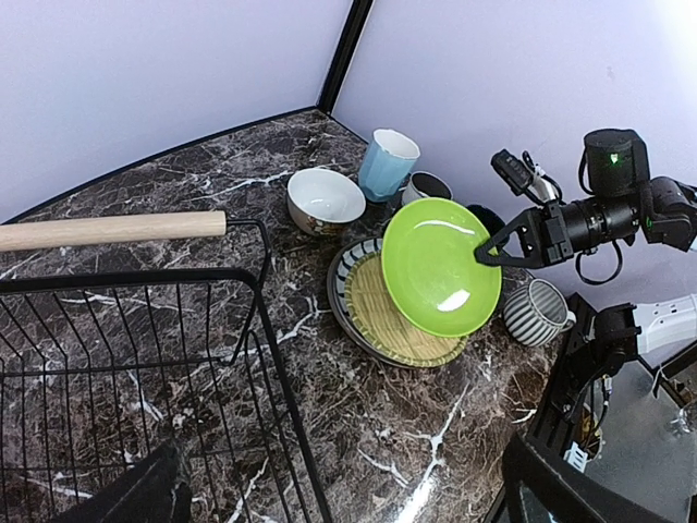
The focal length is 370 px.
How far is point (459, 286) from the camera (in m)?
0.401
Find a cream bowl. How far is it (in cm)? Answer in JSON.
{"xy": [325, 201], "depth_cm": 56.6}
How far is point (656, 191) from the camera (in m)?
0.309
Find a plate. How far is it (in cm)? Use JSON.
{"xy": [447, 293], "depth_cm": 39.6}
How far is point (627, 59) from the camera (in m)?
0.427
